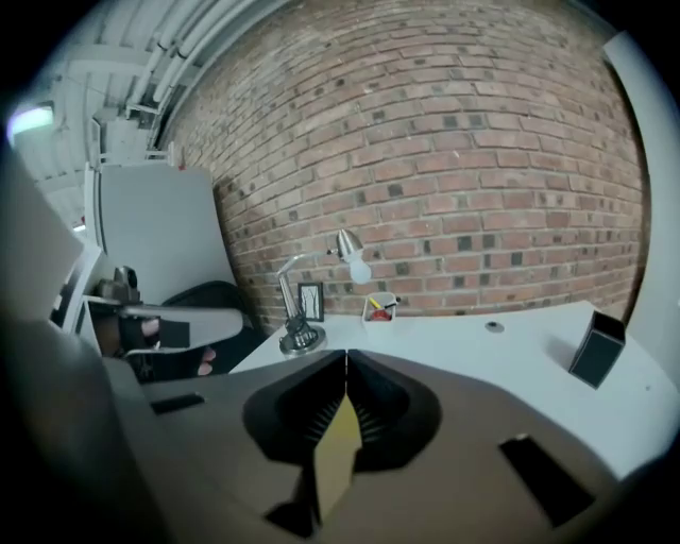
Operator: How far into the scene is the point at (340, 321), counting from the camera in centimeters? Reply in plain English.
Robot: The z-distance from the camera to the point at (340, 321) is 57.2 cm.
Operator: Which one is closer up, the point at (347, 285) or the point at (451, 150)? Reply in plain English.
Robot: Between the point at (347, 285) and the point at (451, 150), the one closer to the camera is the point at (451, 150).
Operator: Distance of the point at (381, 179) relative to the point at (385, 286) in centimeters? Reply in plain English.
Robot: Measured in 3D, the distance from the point at (385, 286) to the point at (381, 179) is 33.0 cm.
